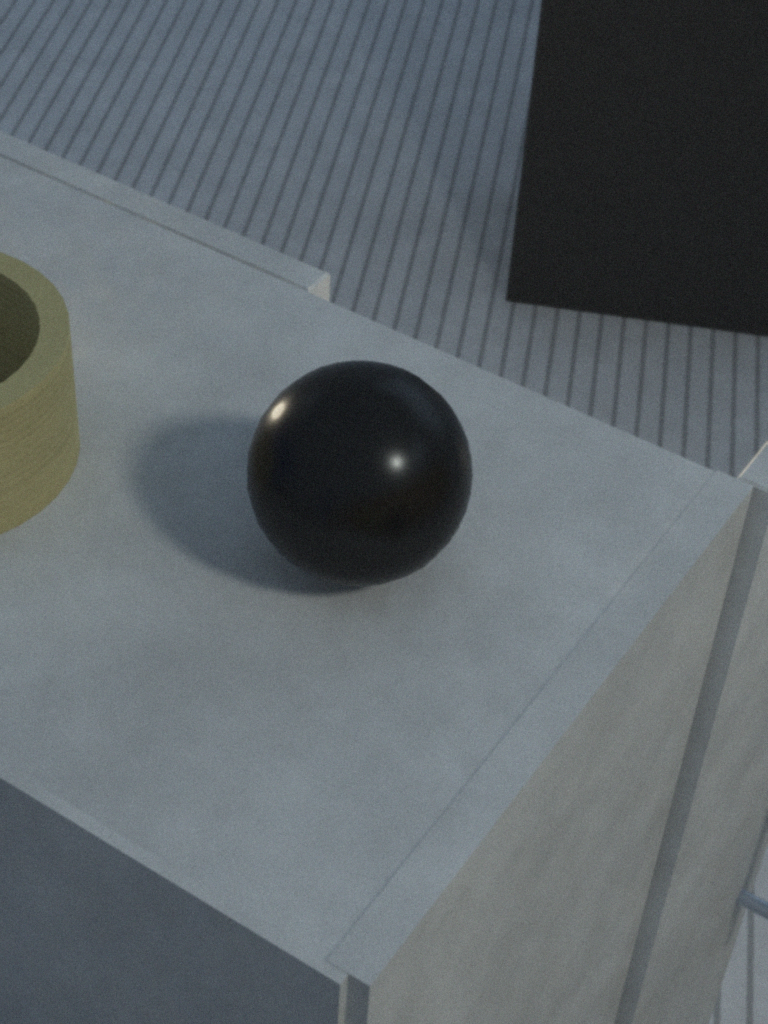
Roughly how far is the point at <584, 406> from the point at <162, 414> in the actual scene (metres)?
2.09 metres
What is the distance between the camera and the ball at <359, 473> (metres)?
0.50 metres
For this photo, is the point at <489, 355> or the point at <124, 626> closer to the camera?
The point at <124, 626>
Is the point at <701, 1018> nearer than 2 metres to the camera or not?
Yep
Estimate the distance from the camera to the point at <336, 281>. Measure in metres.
2.85 metres
